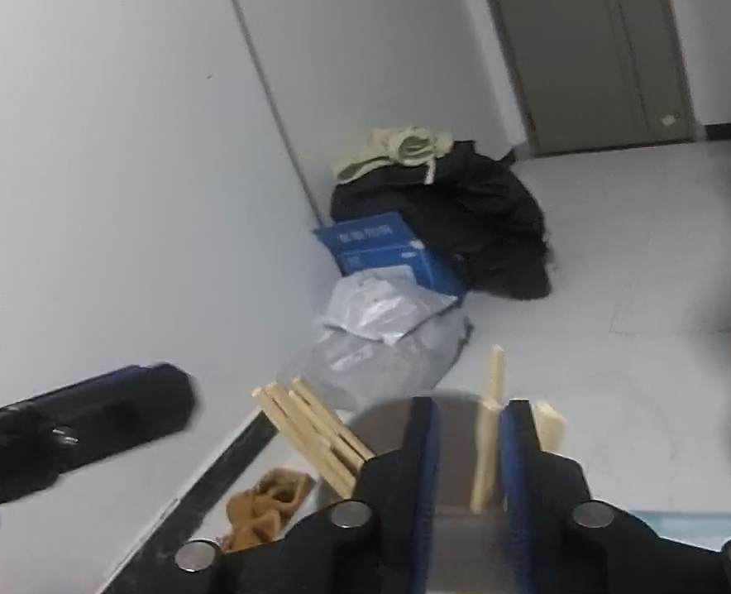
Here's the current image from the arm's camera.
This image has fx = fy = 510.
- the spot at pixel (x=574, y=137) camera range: 228 cm.
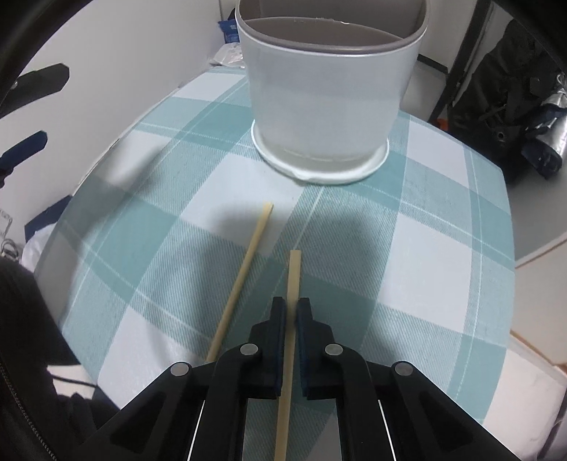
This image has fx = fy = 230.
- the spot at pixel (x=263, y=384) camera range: 6 cm.
